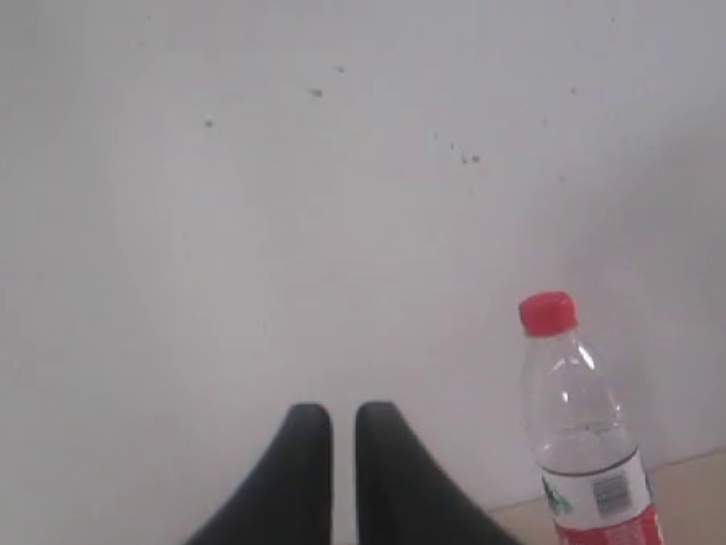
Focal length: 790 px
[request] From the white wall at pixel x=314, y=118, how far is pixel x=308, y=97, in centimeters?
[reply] Approximately 1.8 centimeters
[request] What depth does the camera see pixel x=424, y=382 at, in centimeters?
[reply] Approximately 71.1 centimeters
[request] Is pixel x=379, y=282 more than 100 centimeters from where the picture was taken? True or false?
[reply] False
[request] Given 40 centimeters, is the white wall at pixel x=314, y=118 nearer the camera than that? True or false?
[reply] False
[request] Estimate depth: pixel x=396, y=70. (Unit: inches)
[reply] Approximately 26.3 inches
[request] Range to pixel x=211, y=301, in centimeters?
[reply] Approximately 69.6 centimeters
